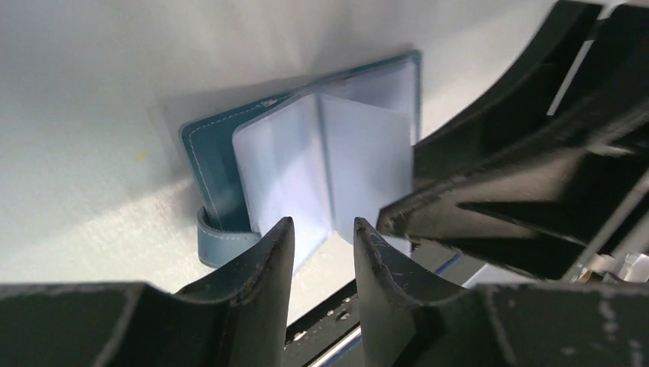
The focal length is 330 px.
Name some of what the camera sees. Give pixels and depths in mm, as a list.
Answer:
- card holder (210, 153): 155 mm

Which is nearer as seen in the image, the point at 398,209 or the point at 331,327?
the point at 398,209

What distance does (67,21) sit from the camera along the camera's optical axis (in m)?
0.11

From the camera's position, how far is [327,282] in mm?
257

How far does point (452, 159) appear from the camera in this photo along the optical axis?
16.9cm

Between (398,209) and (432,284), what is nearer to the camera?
(432,284)

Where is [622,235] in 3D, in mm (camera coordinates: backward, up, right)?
(-128, -20, 116)

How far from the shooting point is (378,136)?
0.531ft

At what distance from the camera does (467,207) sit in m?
0.14

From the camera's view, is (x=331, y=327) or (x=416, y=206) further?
(x=331, y=327)

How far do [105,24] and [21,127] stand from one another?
4.8 centimetres

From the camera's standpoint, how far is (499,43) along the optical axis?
0.863ft

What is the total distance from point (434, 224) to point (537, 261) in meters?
0.05

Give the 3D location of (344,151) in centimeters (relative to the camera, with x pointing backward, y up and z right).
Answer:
(-18.2, 1.8, 1.0)

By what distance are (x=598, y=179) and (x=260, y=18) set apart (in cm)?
15.6

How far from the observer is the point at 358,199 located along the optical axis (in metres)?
0.19

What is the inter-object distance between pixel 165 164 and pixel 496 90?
0.16 meters

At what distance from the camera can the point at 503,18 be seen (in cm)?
25.3
